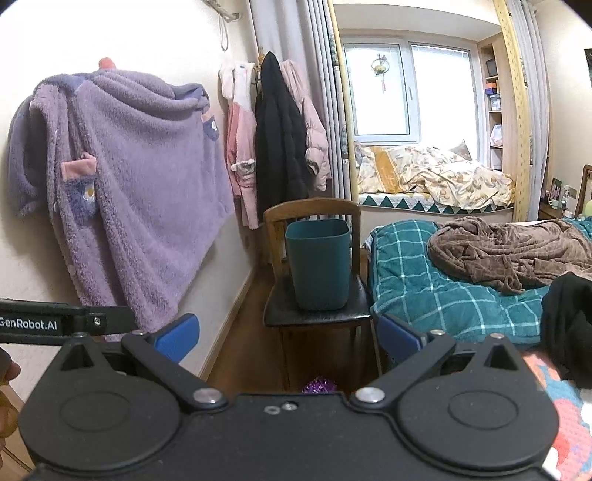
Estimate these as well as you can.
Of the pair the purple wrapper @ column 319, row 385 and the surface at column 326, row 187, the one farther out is the surface at column 326, row 187.
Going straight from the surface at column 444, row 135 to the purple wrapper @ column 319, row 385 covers 2.668 metres.
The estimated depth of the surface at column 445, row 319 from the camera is 0.646 metres.
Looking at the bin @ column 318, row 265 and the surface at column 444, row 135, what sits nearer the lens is the bin @ column 318, row 265.
